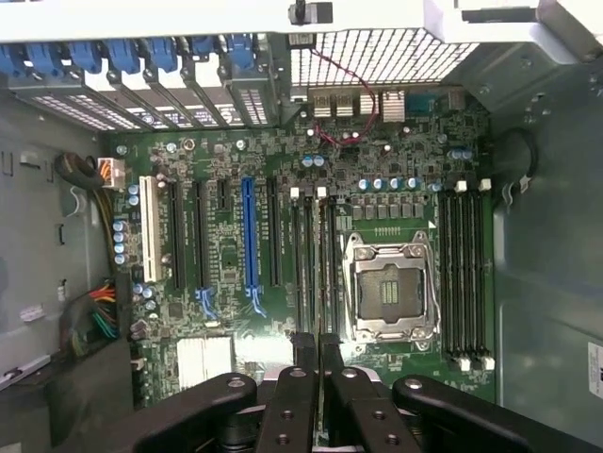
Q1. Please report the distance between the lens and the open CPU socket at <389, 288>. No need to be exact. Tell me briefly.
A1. Around 318 millimetres.

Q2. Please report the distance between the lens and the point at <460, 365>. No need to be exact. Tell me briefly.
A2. Around 307 millimetres.

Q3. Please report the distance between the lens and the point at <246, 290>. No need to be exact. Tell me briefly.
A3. Around 305 millimetres.

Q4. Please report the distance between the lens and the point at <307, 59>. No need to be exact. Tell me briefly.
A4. Around 230 millimetres.

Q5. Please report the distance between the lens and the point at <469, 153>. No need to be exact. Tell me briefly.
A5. Around 313 millimetres.

